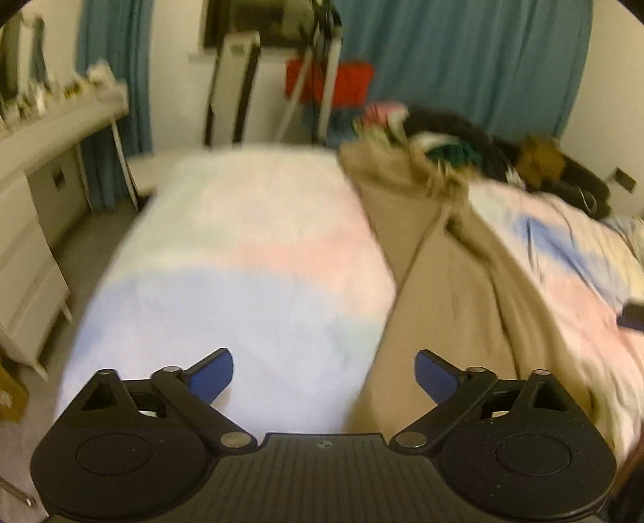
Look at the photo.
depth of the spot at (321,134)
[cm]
102.0 centimeters
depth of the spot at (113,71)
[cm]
97.7 centimeters
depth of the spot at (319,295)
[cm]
30.7 centimeters
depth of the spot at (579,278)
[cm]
44.7 centimeters
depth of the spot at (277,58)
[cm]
123.1 centimeters
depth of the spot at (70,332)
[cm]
85.8 centimeters
